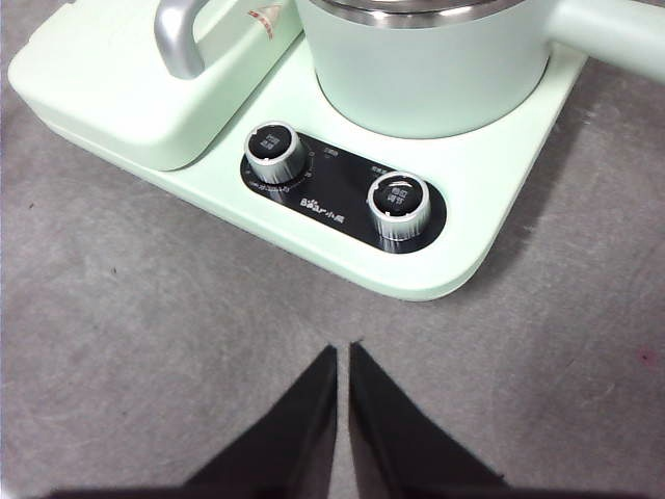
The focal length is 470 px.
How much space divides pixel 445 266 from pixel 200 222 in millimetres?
195

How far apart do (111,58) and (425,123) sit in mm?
213

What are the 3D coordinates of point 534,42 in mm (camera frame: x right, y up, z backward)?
(100, 107, -244)

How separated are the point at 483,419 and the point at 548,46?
0.687 ft

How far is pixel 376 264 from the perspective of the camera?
0.255m

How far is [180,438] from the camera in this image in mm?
284

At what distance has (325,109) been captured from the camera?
31.3cm

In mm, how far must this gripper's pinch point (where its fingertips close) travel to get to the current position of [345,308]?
182

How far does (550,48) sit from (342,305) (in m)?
0.195

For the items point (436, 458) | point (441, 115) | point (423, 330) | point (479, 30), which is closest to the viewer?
point (436, 458)

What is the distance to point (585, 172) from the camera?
32.2 cm

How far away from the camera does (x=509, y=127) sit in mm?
281

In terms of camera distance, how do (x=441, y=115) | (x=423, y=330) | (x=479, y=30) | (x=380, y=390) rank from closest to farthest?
(x=380, y=390), (x=479, y=30), (x=441, y=115), (x=423, y=330)

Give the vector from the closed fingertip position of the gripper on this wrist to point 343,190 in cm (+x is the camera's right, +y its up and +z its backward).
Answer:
(0.1, 6.4, -15.6)

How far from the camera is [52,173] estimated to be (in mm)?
402

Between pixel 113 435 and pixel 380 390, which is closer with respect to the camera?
pixel 380 390

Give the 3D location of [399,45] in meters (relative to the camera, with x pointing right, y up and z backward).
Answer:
(0.029, 0.099, -0.230)

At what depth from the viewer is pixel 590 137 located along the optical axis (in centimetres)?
33.4

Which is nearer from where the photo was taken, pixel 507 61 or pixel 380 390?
pixel 380 390

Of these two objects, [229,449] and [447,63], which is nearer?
[229,449]

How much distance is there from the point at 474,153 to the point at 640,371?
0.153 meters

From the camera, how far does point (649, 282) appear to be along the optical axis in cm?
28.2

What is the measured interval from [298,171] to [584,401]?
0.208m

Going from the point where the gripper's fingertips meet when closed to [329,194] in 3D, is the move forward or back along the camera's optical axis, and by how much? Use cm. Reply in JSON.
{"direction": "forward", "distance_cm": 15.6}

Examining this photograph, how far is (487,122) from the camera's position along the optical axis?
282 mm

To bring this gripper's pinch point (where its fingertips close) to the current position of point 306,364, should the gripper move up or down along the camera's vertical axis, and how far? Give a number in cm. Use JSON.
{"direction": "down", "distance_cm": 4.3}

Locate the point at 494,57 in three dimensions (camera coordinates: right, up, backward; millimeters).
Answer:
(78, 97, -239)
